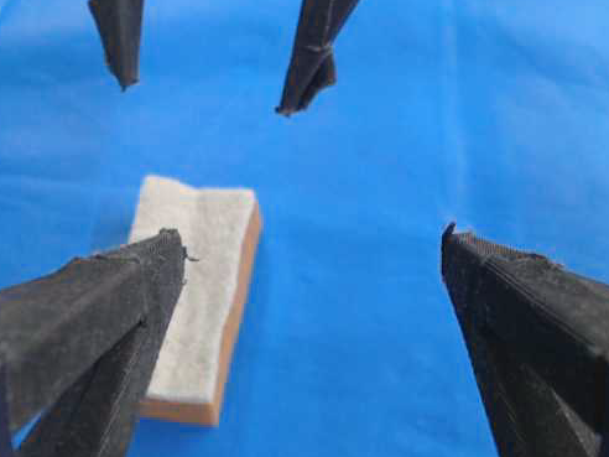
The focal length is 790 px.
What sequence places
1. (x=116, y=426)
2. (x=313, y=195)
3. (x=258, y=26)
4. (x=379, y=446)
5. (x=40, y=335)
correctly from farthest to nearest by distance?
(x=258, y=26) > (x=313, y=195) > (x=379, y=446) > (x=116, y=426) > (x=40, y=335)

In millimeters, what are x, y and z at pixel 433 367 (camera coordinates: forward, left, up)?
(338, -55, -59)

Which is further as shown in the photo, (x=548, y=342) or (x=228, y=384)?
(x=228, y=384)

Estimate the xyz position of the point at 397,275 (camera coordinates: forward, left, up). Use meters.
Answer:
(0.361, -0.043, -0.022)

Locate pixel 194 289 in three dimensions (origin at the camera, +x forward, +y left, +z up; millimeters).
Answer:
(319, 44, -25)

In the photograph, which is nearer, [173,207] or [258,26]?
[173,207]

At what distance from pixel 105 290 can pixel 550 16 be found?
40.4 centimetres

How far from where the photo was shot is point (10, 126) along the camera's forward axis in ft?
1.30

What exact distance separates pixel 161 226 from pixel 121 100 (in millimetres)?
108

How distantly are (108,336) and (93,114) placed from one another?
30.1 centimetres

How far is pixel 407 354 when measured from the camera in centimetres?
34.0

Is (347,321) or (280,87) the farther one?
(280,87)

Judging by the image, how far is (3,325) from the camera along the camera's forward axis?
10.4 centimetres

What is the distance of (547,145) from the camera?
16.06 inches

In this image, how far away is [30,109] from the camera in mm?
403

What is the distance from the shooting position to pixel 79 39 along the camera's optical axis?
0.43 metres

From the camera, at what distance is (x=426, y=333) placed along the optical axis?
346 mm

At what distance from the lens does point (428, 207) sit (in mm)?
382

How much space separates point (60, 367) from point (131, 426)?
0.04 metres

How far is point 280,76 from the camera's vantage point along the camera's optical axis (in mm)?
424

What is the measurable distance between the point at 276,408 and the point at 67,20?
0.25 metres

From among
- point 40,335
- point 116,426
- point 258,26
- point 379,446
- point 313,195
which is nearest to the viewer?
point 40,335

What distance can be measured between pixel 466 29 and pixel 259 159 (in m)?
0.15
